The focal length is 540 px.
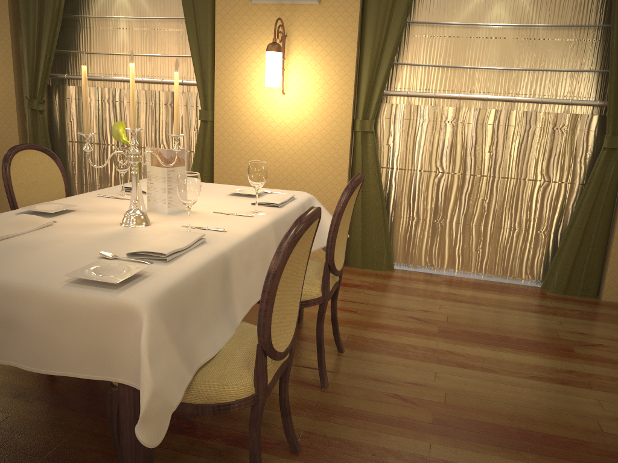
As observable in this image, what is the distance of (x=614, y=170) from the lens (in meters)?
3.55

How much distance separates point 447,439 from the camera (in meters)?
2.09

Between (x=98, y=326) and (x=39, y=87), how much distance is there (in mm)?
3889

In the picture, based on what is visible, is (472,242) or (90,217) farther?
(472,242)

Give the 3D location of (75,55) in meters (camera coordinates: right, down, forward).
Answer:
(-2.01, -1.51, 4.60)

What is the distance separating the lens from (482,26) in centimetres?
375

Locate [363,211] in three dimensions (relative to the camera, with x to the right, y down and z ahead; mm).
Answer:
(410, -153, 4059)

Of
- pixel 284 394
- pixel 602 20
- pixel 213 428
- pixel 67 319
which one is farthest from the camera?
pixel 602 20

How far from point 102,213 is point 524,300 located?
2.79 m

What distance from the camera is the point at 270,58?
3622 millimetres

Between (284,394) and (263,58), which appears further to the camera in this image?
(263,58)

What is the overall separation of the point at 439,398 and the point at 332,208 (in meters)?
1.98

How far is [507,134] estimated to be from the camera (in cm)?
382

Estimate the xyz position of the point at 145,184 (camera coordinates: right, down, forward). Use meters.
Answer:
(-0.86, -0.25, 2.82)

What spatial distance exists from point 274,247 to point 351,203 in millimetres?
431

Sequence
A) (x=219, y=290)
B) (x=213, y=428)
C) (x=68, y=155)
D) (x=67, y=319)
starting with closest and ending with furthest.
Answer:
(x=67, y=319) < (x=219, y=290) < (x=213, y=428) < (x=68, y=155)

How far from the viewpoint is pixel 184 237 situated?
5.99ft

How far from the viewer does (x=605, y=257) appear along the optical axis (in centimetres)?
376

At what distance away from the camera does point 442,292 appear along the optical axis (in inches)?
147

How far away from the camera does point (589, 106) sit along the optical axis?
12.1 ft

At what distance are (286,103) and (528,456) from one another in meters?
2.85

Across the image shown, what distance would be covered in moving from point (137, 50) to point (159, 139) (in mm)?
745

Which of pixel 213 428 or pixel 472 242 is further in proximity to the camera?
pixel 472 242
